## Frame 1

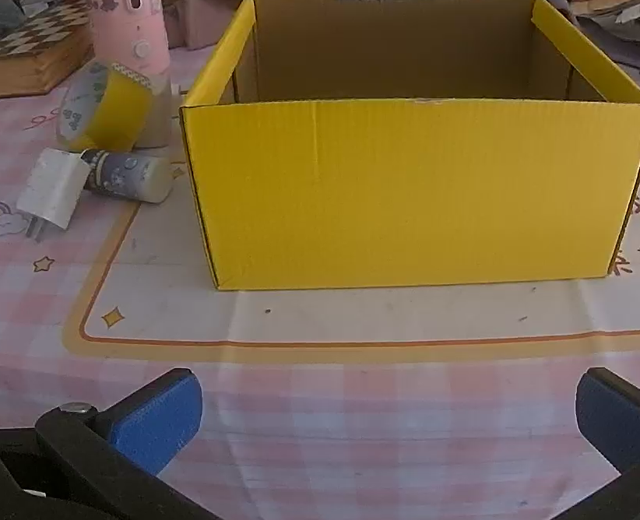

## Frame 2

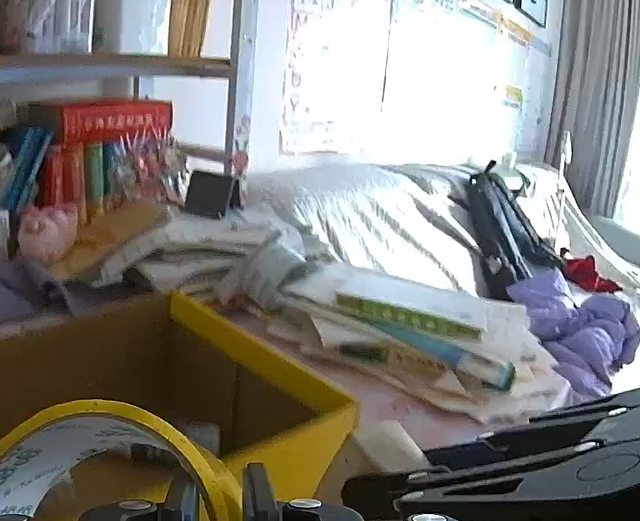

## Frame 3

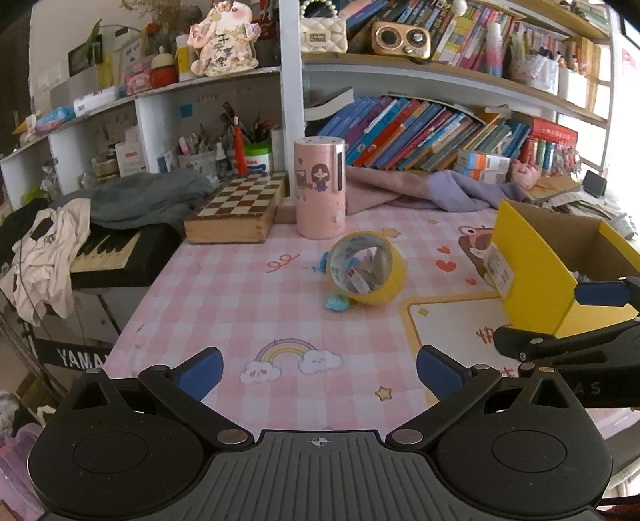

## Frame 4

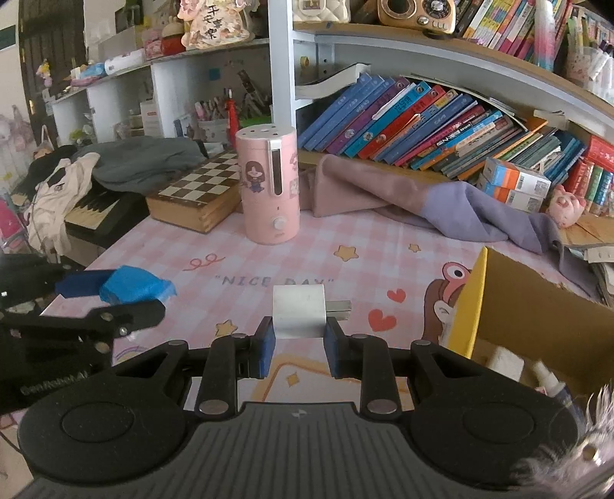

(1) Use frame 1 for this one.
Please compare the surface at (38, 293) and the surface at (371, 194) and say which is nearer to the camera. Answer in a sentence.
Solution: Looking at the surface at (38, 293) and the surface at (371, 194), the camera sits closer to the surface at (371, 194).
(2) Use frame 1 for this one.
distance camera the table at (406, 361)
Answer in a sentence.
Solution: The distance between the camera and the table at (406, 361) comes out to 29.9 centimetres.
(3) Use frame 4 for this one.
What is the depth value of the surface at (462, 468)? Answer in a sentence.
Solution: In camera coordinates, the surface at (462, 468) has a depth of 3.4 centimetres.
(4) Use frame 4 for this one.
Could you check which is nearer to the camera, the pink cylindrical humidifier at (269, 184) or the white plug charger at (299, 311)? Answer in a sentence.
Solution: Looking at the pink cylindrical humidifier at (269, 184) and the white plug charger at (299, 311), what sits nearer the lens is the white plug charger.
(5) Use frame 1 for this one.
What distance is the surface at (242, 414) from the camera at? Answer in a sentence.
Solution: Along the camera's viewing axis, the surface at (242, 414) is 29.5 centimetres out.
